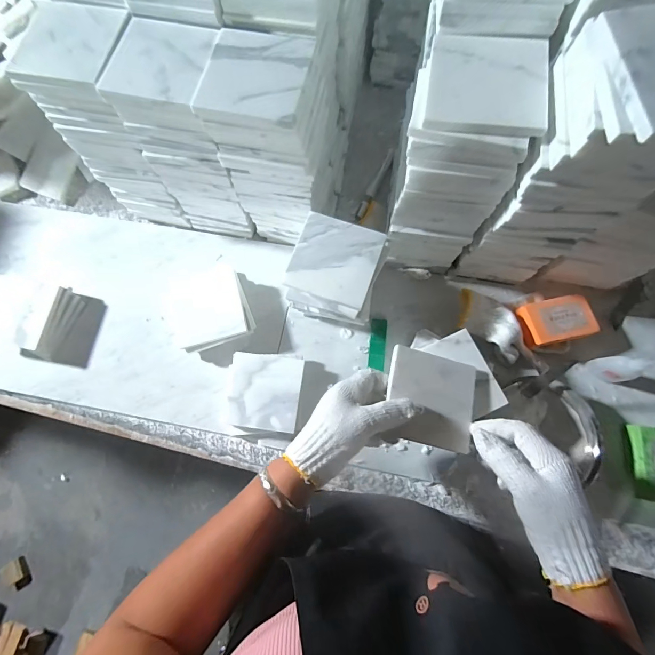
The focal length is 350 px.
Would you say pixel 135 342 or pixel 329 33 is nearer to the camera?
pixel 329 33

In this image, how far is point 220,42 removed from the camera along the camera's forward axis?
13.71 inches

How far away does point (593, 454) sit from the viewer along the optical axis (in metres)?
0.430

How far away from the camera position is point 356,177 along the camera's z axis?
604 millimetres

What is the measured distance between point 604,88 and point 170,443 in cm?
60.8

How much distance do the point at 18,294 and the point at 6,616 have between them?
131.1 cm

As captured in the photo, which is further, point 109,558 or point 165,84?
point 109,558

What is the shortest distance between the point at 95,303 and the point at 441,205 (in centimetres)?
54.2

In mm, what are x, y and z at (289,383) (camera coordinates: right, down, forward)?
(-53, 78, 484)

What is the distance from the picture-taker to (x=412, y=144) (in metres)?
0.316

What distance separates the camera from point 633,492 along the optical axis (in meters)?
0.448

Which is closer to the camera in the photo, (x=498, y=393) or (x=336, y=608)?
(x=336, y=608)

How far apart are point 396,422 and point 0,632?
155.2 cm

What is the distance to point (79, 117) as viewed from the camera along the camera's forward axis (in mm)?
392

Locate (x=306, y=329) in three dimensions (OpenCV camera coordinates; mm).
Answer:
(-32, 4, 534)

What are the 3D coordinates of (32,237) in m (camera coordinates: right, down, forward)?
(-0.495, -0.151, 0.583)

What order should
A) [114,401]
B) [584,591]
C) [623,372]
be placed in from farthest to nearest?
[114,401] → [623,372] → [584,591]

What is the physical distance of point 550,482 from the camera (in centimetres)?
30.9

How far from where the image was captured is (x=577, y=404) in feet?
1.487

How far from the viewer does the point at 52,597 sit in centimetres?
117.0

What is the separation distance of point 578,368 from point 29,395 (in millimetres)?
829

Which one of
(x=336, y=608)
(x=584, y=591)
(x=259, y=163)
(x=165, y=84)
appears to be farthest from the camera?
(x=259, y=163)

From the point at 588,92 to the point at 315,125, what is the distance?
0.249 m
